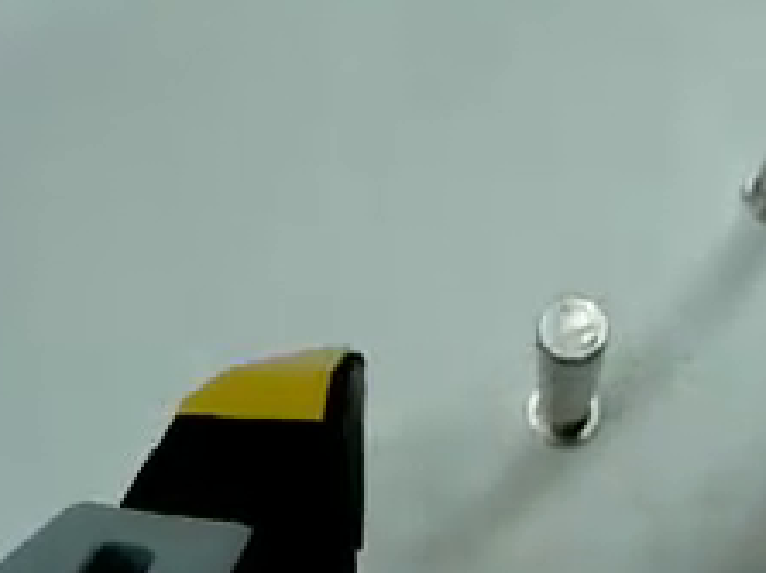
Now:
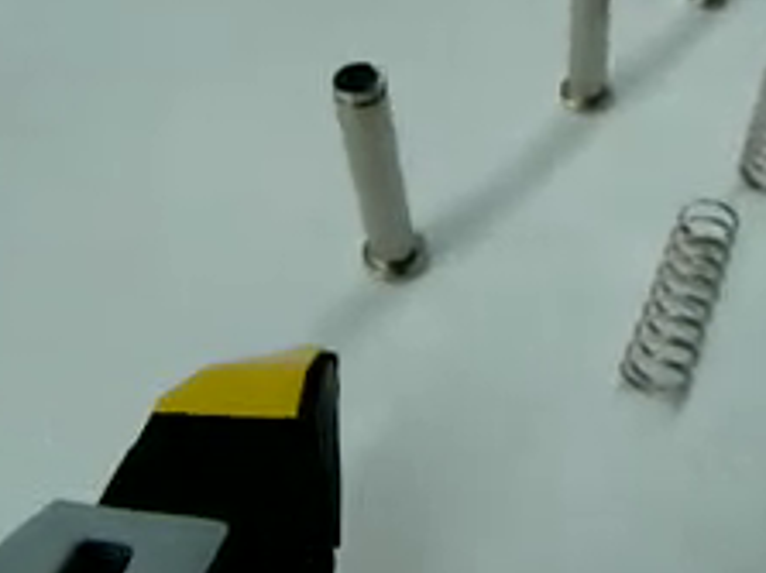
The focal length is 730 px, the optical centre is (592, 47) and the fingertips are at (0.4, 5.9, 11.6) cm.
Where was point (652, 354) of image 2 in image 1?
out of view
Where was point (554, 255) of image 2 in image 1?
[735, 419]
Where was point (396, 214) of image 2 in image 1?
[570, 374]
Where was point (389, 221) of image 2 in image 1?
[562, 381]
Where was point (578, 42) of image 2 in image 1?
out of view
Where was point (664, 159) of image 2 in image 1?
out of view
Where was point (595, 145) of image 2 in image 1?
out of view
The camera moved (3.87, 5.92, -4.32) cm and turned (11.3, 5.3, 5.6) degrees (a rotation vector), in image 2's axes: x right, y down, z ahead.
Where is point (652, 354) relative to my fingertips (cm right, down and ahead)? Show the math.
Same point in image 1: out of view, so can't triangulate
Depth ≈ 15.5 cm
Right of the camera ≈ 1.4 cm
Down from the camera ≈ 7.0 cm
From the fingertips = (right, down, depth) - fingertips = (1.4, 7.0, 15.5) - (0.4, 5.9, 11.6) = (1.0, 1.1, 3.9) cm
Is that point where the fingertips would close? no
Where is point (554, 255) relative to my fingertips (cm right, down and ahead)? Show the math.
Same point in image 1: (735, 419)
Lens distortion: too large to triangulate
Depth ≈ 17.8 cm
Right of the camera = (x - centre x) * depth / focal length = (554 - 592) * 17.8 / 730 = -0.9 cm
Down from the camera = (y - centre y) * depth / focal length = (255 - 47) * 17.8 / 730 = 5.1 cm
From the fingertips = (right, down, depth) - fingertips = (-0.9, 5.1, 17.8) - (0.4, 5.9, 11.6) = (-1.3, -0.8, 6.2) cm
Is that point where the fingertips would close? no
